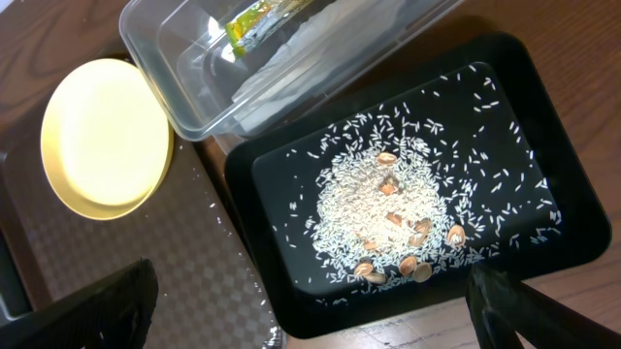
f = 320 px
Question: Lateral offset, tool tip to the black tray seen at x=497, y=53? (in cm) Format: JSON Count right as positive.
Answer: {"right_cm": 15.8}

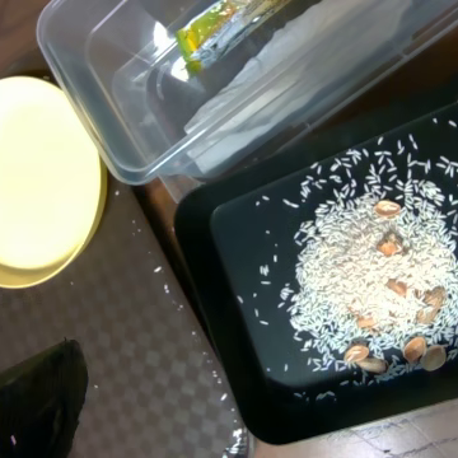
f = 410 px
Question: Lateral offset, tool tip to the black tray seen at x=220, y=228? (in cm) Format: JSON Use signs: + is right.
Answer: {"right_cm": -5.2}

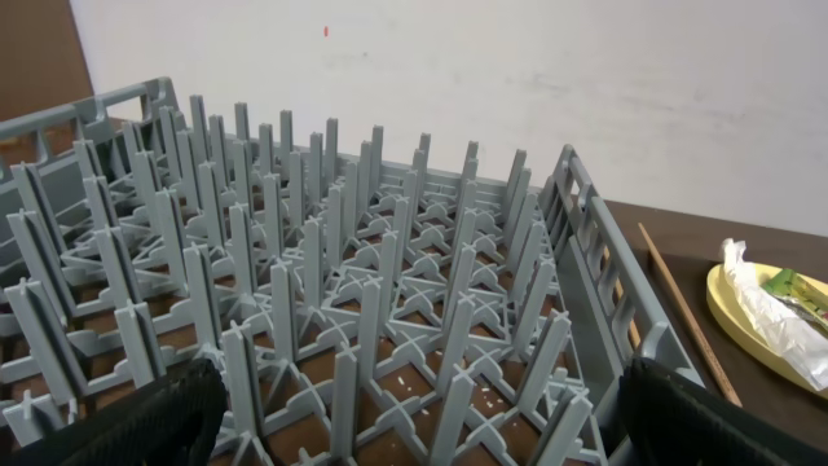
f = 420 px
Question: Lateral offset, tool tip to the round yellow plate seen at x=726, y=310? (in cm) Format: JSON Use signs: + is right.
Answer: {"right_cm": 27.8}

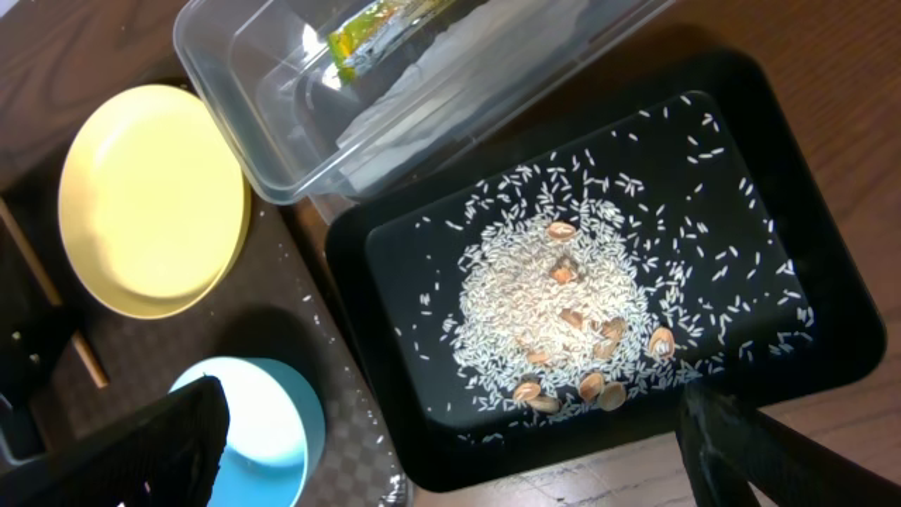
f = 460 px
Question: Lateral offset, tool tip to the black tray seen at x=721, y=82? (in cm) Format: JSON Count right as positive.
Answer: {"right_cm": 15.9}

